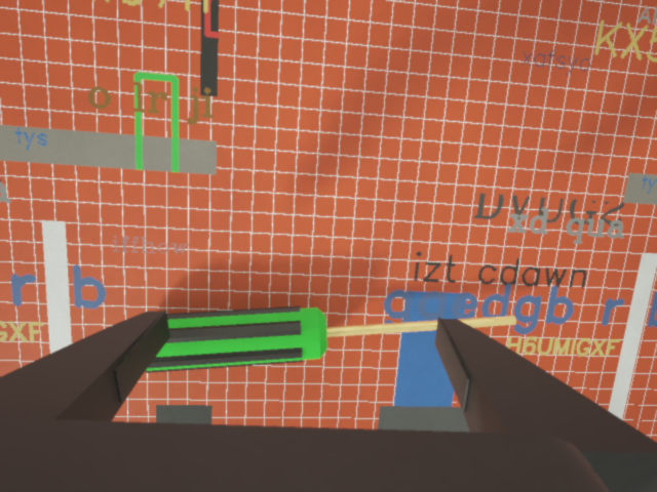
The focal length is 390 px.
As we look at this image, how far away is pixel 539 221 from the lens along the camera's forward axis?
17.1cm

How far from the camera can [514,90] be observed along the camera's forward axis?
0.523 ft

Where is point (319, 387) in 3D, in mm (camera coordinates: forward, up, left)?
(176, -65, 4)

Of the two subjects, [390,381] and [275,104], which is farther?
[390,381]

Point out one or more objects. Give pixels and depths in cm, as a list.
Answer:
- screwdriver (266, 336): 14.8 cm

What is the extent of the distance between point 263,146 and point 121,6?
70 millimetres

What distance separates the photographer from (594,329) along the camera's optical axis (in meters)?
0.183

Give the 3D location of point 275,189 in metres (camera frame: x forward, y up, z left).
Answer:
(0.158, 0.023, 0.022)

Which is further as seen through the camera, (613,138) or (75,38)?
(613,138)

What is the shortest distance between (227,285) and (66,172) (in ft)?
0.247

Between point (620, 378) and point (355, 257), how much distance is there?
14.6 cm

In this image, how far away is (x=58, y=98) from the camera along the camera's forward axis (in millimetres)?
145

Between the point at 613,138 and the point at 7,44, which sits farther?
the point at 613,138

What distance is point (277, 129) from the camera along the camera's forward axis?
154 mm

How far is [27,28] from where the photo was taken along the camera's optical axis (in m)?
0.140

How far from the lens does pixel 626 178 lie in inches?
6.72

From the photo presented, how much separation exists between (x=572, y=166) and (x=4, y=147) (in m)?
0.228

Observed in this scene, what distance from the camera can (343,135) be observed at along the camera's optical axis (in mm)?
157
